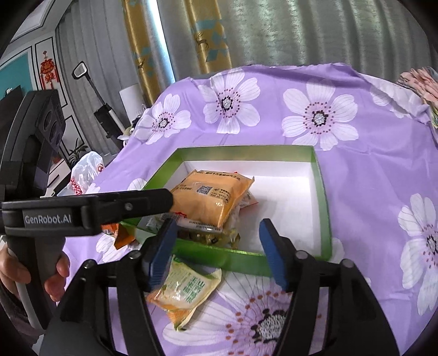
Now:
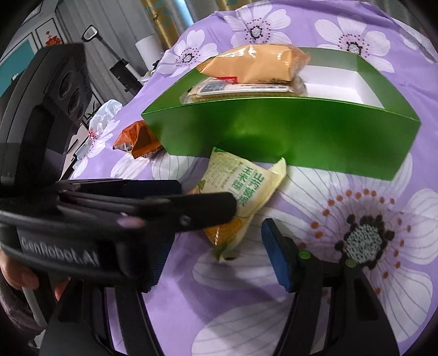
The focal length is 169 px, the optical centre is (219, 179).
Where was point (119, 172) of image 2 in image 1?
[104, 250]
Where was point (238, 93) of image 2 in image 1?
[187, 227]
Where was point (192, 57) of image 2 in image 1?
[167, 122]
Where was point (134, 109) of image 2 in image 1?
[111, 178]
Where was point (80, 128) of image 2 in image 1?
[61, 163]
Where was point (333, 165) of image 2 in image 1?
[261, 272]
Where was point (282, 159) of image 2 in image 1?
[220, 269]
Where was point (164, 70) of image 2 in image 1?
[141, 135]
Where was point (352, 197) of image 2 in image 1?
[271, 295]
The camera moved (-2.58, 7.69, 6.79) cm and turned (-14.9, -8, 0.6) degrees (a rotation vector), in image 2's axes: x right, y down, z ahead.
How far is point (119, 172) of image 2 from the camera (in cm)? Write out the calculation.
In image 1: (104, 250)
Lens distortion: too large to triangulate
Depth: about 23.4 cm
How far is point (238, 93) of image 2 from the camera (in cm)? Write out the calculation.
In image 1: (187, 227)
Lens distortion: too large to triangulate
Depth: about 12.7 cm
